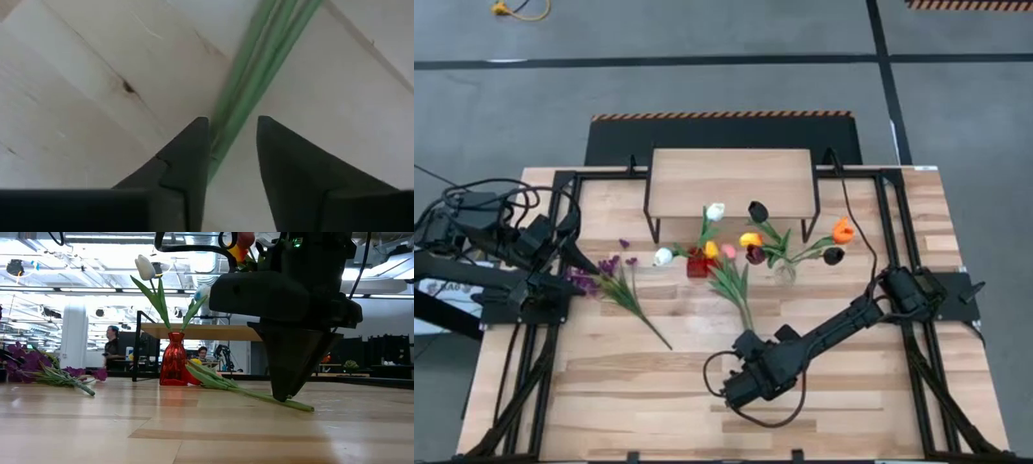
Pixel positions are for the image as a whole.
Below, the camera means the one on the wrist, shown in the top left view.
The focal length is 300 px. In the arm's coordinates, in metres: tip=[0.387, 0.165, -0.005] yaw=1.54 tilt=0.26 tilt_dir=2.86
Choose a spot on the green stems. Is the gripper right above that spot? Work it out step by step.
Green stems: pixel (277, 28)
Spot straight below the gripper: (230, 120)
Error right in the image ≈ 0.018 m
Error up in the image ≈ 0.037 m
Image right, in the arm's axes = (cos(yaw), sin(yaw)) = (cos(1.54), sin(1.54)) = (0.031, 1.000)
Image up, in the arm's axes = (-sin(yaw), cos(yaw)) = (-1.000, 0.031)
Move = error right * image right + error up * image up = 0.018 * (0.031, 1.000) + 0.037 * (-1.000, 0.031) = (-0.036, 0.019) m
Target = tip + move = (0.387, 0.165) + (-0.036, 0.019) = (0.351, 0.184) m
Distance to move = sqrt((-0.036)^2 + 0.019^2) = 0.041 m
Lined up (within 0.02 m)? 0.041 >= 0.02, so no
